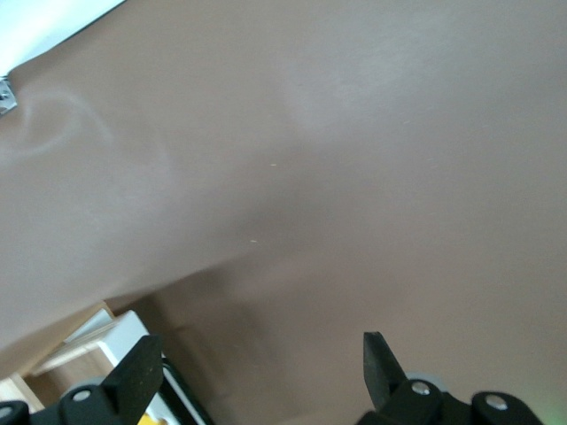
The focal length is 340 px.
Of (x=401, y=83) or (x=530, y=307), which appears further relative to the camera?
(x=530, y=307)

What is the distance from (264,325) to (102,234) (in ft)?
1.111

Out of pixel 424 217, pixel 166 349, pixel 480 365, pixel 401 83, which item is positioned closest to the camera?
pixel 401 83

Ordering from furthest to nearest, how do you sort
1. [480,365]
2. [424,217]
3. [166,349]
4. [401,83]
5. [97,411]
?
[166,349] > [480,365] > [424,217] > [401,83] > [97,411]

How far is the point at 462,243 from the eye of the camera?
0.552 metres

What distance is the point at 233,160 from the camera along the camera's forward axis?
55.8cm

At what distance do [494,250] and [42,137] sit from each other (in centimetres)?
78.0

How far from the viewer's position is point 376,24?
484mm

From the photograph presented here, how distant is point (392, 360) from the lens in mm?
123

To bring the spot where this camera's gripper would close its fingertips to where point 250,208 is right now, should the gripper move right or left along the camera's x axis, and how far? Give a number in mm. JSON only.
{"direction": "left", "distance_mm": 49}

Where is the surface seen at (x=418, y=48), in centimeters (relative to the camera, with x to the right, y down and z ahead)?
(19.0, -23.7, 48.6)

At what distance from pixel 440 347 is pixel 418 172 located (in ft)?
1.048

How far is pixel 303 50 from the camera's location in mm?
503

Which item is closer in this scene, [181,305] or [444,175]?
[444,175]

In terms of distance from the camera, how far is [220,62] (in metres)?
0.520

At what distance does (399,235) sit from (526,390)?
0.378 m

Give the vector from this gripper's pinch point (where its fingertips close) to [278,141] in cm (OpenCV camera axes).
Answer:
(0.0, -17.5, 37.8)

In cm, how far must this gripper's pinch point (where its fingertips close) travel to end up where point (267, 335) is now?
50.2

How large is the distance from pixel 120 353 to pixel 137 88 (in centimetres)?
40.2

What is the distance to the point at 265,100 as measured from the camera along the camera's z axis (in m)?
0.528

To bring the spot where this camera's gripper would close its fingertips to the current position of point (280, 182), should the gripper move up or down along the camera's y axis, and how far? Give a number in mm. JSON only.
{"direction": "up", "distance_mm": 110}

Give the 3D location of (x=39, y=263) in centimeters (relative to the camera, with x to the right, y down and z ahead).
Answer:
(-47.0, 9.5, 64.7)

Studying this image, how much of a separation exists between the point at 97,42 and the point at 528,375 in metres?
0.916

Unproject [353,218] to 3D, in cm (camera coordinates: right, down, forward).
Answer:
(11.1, 0.7, 56.2)

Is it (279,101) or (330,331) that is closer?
(279,101)

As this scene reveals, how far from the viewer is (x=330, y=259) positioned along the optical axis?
1.919 ft

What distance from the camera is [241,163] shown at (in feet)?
1.830
